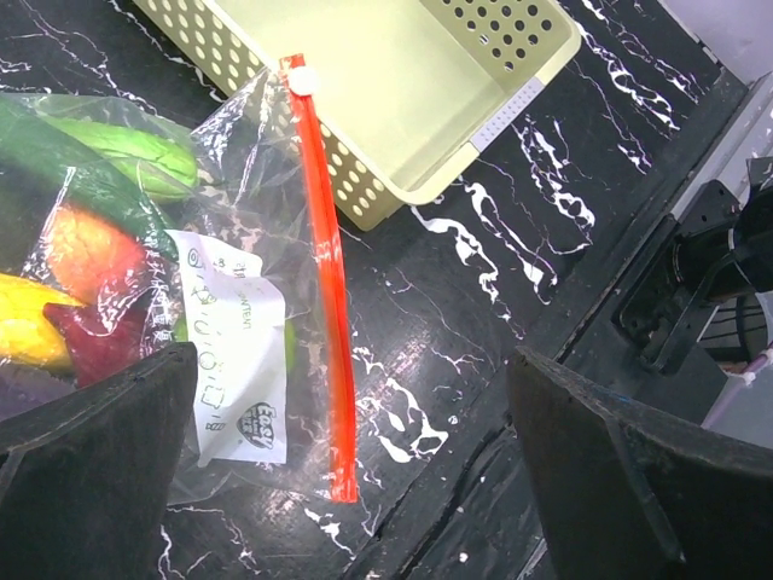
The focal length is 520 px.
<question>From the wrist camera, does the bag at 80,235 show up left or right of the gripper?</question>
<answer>left</answer>
